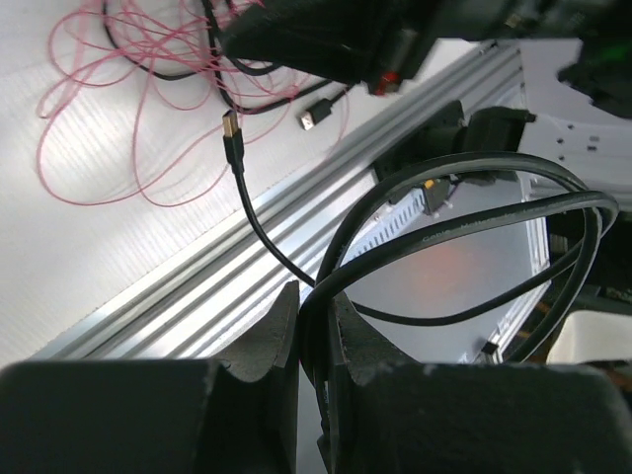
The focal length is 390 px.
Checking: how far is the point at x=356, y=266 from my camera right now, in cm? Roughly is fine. Estimated at 11cm.
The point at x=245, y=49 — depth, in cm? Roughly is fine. Looks like 21cm.
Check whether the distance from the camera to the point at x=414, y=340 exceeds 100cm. no
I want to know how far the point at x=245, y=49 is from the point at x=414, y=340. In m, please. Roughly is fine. About 0.53m.
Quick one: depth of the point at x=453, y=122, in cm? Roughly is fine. 58cm, roughly.
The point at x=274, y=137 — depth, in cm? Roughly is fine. Roughly 41cm.
